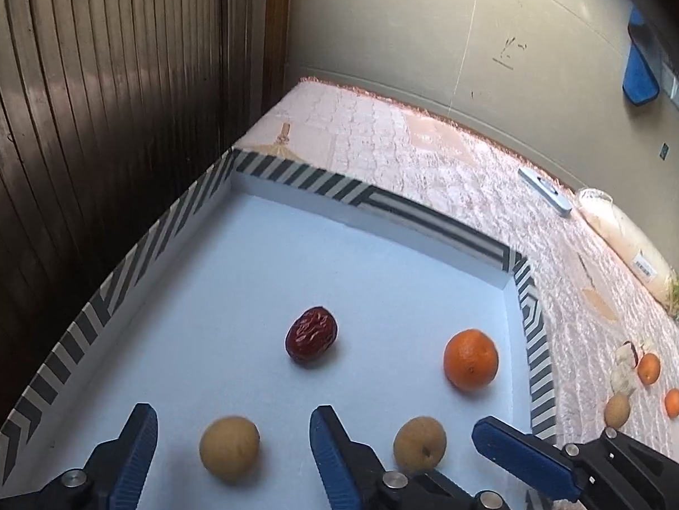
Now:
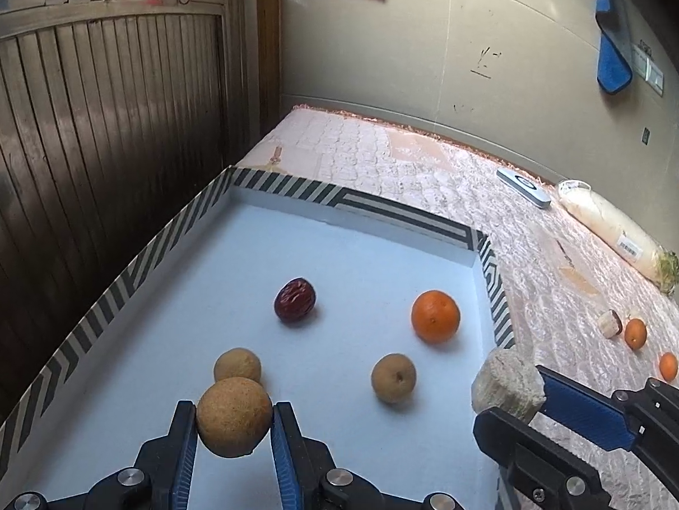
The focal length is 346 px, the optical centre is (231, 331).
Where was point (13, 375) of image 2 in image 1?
out of view
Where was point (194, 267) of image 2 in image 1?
[186, 278]
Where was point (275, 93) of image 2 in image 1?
[280, 62]
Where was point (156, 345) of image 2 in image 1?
[137, 387]
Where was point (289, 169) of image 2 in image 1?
[300, 152]
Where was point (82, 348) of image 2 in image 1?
[45, 400]
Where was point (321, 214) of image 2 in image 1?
[340, 213]
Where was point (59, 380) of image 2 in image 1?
[19, 443]
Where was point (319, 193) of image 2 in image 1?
[340, 189]
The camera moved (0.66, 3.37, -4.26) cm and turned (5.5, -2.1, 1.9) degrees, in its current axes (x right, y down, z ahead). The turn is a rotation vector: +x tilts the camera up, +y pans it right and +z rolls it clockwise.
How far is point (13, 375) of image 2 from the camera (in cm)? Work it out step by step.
Match in image 1: out of view, so can't triangulate
Depth by eye ≈ 26.4 cm
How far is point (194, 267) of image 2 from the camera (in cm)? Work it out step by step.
Match in image 1: (186, 278)
Lens distortion: small
With the camera's turn undone = (186, 278) rotated by (-5.5, 2.1, -1.9) degrees = (198, 313)
Shift in y = 313 − 267 = 46 px
Pixels from centre = 313 − 331 = -18 px
Depth = (focal length × move down − pixels from centre × move ahead) / shift = (346 × 3.37 − (-18) × (-4.26)) / 46 = (1166.02 − 76.68) / 46 = 1089.34 / 46 = 23.7 cm
